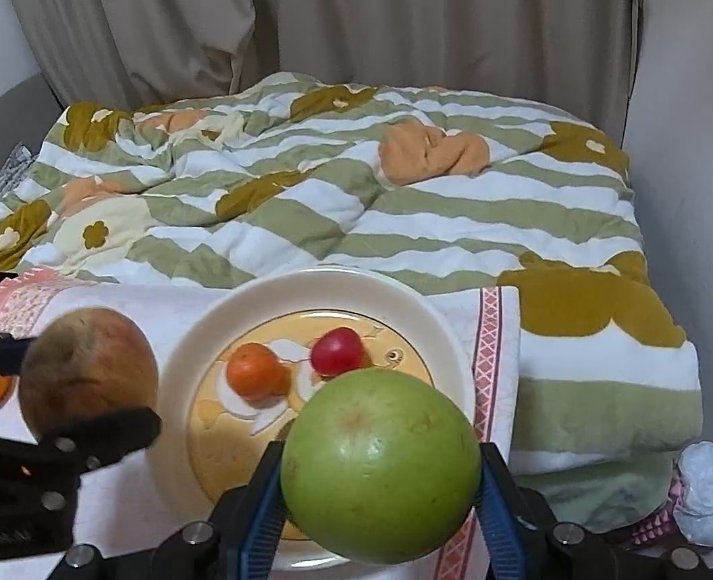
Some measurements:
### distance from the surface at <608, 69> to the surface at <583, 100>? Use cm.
16.8 cm.

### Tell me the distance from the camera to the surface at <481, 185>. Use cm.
72.5 cm.

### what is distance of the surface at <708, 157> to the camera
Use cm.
53.8 cm.

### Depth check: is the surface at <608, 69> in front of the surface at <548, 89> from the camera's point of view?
Yes.

